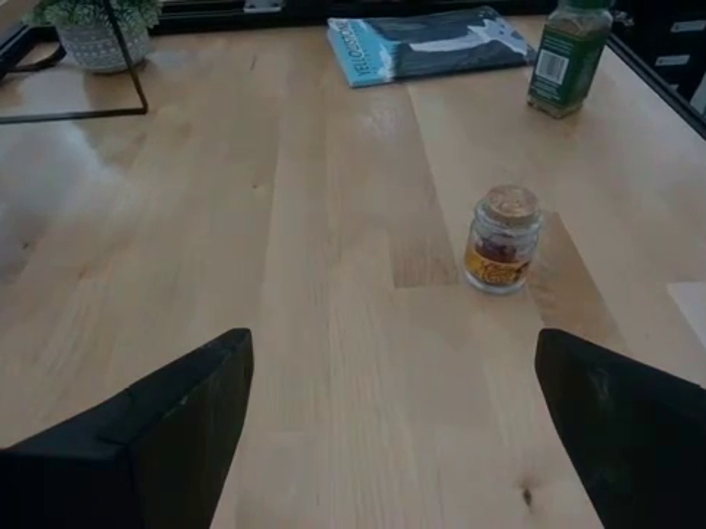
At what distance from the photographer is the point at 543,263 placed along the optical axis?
12.28 inches

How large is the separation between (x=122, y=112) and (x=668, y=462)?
0.525 metres

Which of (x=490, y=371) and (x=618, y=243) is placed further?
(x=618, y=243)

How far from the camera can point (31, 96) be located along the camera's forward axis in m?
0.514

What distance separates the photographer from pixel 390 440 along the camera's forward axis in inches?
9.13

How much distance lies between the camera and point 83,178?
401 mm

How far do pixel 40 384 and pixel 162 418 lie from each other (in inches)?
9.71

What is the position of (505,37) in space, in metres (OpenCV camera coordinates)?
(0.178, -0.265, 0.556)

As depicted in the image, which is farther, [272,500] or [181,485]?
[272,500]

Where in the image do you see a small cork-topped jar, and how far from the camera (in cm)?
(502, 240), 27.0 cm

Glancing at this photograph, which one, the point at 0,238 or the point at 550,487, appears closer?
the point at 550,487

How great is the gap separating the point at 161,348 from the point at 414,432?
15.1cm

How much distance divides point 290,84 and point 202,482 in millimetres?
486

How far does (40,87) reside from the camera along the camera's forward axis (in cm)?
53.0

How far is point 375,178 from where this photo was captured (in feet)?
1.263

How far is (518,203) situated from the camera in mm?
271

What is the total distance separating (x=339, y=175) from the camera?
39.0 centimetres

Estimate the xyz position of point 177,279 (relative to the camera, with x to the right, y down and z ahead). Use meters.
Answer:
(-0.116, 0.010, 0.314)

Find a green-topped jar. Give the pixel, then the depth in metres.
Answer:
(568, 55), 0.412 metres
